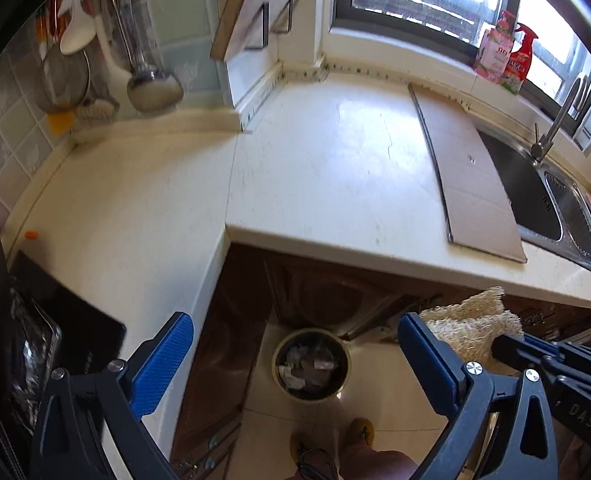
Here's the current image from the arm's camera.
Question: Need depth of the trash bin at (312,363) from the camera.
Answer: 73.8 centimeters.

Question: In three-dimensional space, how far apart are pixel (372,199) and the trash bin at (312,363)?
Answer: 63.3 centimeters.

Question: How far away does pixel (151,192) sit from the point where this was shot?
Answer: 31.7 centimeters.

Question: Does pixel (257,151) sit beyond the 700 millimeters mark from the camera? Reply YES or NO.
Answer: NO.

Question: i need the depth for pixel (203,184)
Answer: 32.1 centimeters.

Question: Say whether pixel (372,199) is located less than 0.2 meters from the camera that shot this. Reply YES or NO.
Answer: NO.

